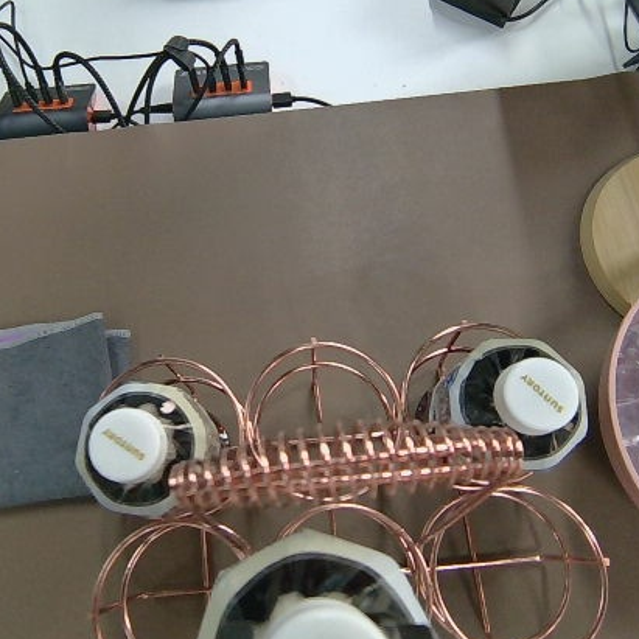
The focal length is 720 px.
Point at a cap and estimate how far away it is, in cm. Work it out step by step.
Pixel: (535, 394)
Endpoints: (536, 358), (536, 434)
Apparent span = 434 - 358 = 76 px
Real span ≈ 3.0 cm
Depth = focal length × real span / apparent span = 720 × 3.0 / 76 = 28.4 cm
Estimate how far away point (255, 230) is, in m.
0.552
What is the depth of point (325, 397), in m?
0.509
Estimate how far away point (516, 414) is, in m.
0.289
